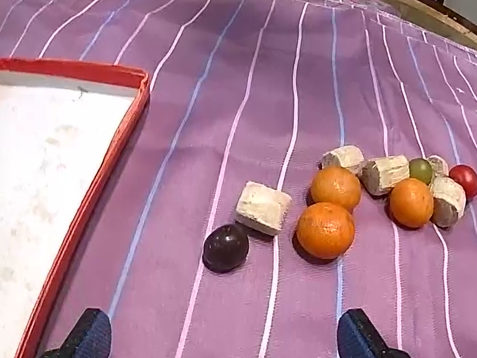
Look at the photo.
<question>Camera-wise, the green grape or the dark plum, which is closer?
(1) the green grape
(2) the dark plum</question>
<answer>(2) the dark plum</answer>
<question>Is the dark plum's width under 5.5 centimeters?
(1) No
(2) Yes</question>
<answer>(2) Yes</answer>
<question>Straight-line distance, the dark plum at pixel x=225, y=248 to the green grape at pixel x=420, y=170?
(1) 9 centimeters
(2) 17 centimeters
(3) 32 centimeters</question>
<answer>(2) 17 centimeters</answer>
